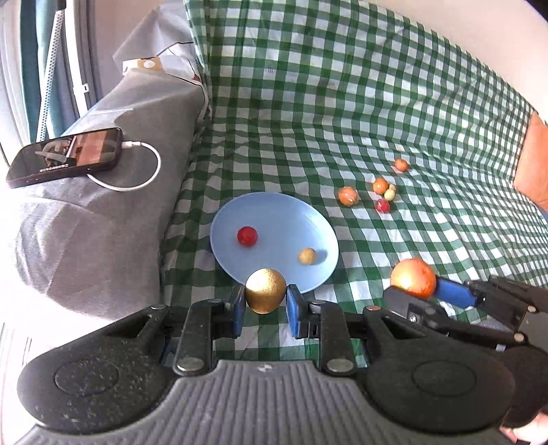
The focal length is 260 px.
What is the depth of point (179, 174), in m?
0.41
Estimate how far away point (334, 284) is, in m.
0.37
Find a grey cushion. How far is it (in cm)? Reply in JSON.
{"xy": [103, 223], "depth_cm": 21.6}
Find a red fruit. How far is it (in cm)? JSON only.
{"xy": [382, 205], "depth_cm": 49.6}
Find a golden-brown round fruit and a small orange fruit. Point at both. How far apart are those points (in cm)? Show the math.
Golden-brown round fruit: at (265, 291), depth: about 12.8 cm
Small orange fruit: at (380, 185), depth: about 53.4 cm
Difference across the image: about 29.0 cm
Depth difference = 53.4 - 12.8 = 40.6 cm
Total distance = sqrt(difference across the image^2 + depth difference^2) = sqrt(29.0^2 + 40.6^2) = 49.9 cm
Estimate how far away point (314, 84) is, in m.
0.62
